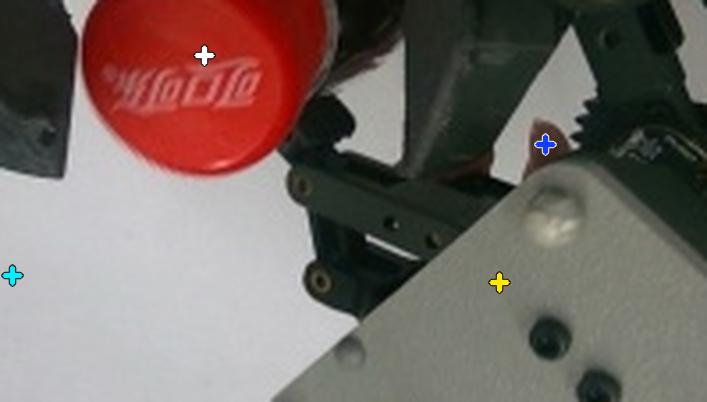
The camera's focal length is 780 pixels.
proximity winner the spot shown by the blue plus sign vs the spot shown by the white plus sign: The spot shown by the white plus sign.
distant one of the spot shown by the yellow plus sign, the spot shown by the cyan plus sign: The spot shown by the cyan plus sign.
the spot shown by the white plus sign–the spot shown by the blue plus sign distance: 5.2 inches.
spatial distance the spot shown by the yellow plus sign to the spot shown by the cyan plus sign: 14.1 inches.
